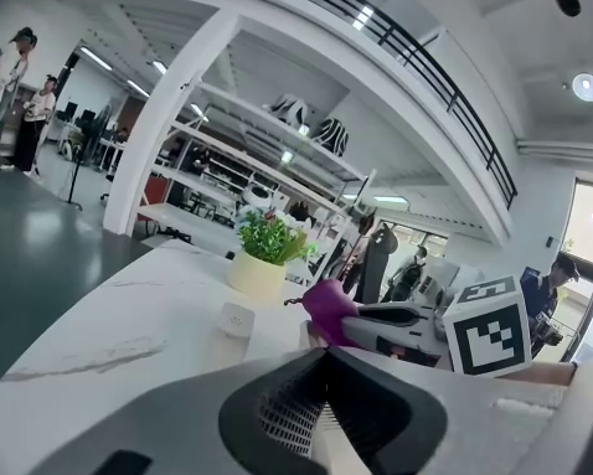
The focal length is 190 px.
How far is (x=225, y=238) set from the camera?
206.7 centimetres

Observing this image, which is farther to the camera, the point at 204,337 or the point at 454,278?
the point at 454,278

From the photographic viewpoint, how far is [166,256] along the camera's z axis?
365mm

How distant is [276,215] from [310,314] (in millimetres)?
199

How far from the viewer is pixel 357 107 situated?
2118 millimetres

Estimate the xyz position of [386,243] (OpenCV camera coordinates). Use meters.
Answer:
(0.610, 0.037, 1.183)

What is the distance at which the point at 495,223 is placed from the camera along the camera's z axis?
7.014 ft

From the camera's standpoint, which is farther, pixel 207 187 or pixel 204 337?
pixel 207 187

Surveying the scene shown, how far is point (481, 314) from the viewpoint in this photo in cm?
9.2

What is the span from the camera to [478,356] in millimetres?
88

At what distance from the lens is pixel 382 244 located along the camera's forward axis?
113.8 cm

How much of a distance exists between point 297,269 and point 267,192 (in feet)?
2.837

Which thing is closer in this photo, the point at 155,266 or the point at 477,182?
the point at 155,266

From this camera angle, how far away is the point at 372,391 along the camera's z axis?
0.062 m

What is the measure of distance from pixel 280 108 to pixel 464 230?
4240mm

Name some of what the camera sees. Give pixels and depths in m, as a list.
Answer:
- cloth [326, 309]: 0.229 m
- handset [232, 321]: 0.216 m

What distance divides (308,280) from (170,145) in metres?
6.985

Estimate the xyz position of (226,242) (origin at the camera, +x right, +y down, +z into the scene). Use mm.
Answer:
(-752, 47, 1994)
